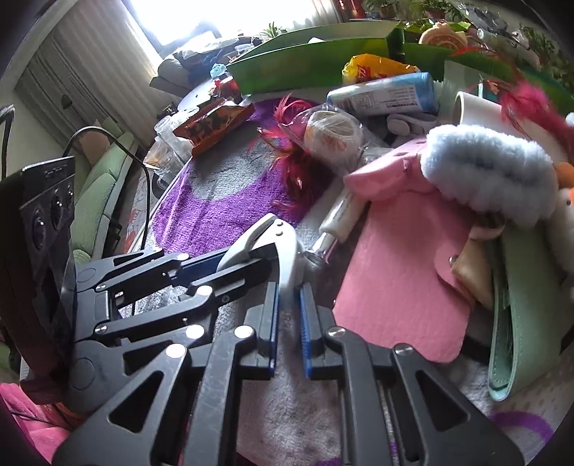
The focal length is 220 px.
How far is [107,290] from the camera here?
9.5cm

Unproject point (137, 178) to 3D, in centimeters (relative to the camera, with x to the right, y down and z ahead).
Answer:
(-148.1, -54.0, 174.6)

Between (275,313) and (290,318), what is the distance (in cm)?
3.9

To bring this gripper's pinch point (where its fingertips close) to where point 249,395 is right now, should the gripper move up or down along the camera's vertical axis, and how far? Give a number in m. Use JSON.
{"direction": "down", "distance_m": 0.061}

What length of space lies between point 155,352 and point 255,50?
1.576 feet

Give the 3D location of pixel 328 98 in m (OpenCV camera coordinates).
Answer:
(0.040, -0.137, 0.191)

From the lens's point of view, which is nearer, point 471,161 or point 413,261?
point 471,161

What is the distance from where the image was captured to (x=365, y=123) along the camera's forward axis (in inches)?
7.14

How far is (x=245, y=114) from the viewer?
25.6cm

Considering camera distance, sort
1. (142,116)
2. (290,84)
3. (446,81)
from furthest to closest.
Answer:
(142,116), (290,84), (446,81)

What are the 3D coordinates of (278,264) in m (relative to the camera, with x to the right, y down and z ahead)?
(-0.006, 0.019, 0.139)

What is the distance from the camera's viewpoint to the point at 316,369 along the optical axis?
0.065 metres

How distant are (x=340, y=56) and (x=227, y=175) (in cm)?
20.5

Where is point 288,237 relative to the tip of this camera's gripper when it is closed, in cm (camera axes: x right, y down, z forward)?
(-0.1, -3.4, 0.2)

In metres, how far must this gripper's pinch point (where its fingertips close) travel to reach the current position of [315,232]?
0.044

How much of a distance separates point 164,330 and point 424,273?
129 millimetres

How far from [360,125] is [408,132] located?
5.0 cm

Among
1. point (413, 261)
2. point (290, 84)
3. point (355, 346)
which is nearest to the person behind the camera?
point (355, 346)

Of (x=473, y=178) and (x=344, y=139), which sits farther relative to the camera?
(x=344, y=139)

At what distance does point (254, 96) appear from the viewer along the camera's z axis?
0.319 metres

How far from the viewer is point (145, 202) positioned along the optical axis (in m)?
1.384

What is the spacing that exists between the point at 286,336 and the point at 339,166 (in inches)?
4.47

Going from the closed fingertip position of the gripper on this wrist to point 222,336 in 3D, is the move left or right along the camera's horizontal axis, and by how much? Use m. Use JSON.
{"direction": "left", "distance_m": 0.025}

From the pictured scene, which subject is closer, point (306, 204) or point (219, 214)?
point (306, 204)

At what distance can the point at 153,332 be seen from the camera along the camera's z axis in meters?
0.079

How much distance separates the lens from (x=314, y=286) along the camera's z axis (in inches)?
5.03

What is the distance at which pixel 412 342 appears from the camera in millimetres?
83
